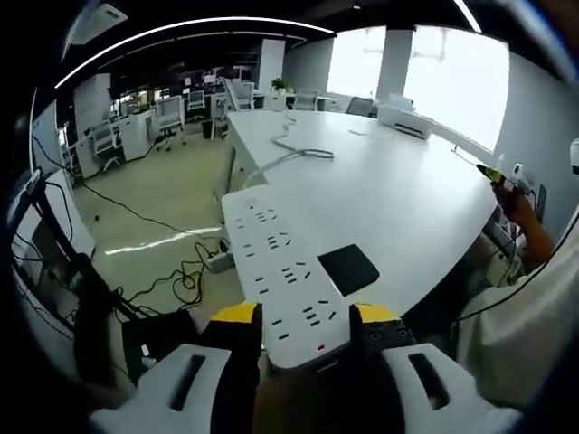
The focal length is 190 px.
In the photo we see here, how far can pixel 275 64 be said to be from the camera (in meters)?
4.170

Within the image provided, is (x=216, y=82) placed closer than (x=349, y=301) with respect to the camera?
No

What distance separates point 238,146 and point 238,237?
0.445 metres

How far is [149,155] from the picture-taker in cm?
234.4

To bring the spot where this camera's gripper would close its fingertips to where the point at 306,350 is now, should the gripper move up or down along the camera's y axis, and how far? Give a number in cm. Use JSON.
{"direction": "down", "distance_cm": 4.3}

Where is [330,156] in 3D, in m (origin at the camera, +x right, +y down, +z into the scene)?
(0.064, -0.134, 0.409)

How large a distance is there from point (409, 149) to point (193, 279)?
1.254 metres

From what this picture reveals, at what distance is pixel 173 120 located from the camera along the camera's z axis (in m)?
2.336

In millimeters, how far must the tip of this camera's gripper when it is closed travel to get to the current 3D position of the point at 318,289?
31

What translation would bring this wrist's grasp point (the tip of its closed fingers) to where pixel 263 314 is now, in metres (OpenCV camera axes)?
(-0.027, 0.024, 0.006)

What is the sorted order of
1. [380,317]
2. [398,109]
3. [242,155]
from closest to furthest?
1. [380,317]
2. [242,155]
3. [398,109]

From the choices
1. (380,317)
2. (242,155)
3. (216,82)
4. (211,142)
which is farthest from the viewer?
(216,82)

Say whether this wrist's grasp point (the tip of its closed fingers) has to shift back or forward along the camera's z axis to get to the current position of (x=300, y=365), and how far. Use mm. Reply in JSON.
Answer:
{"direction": "back", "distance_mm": 23}

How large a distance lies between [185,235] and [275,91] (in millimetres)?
3307

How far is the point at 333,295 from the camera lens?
0.474 feet

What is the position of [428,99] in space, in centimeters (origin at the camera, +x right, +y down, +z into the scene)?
(194.6, -179.9, 202.8)

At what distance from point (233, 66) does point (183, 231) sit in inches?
220.58

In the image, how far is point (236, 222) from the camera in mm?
208

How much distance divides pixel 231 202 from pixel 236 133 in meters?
0.444

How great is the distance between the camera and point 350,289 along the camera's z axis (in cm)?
16.5

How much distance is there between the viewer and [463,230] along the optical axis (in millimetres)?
259

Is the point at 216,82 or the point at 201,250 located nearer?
the point at 201,250

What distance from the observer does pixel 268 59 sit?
3.985 meters

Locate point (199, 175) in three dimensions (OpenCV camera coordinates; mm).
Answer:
(-1126, -449, 1842)

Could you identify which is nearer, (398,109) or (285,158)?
(285,158)

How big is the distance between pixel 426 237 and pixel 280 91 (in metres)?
3.875

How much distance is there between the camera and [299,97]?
2871 mm
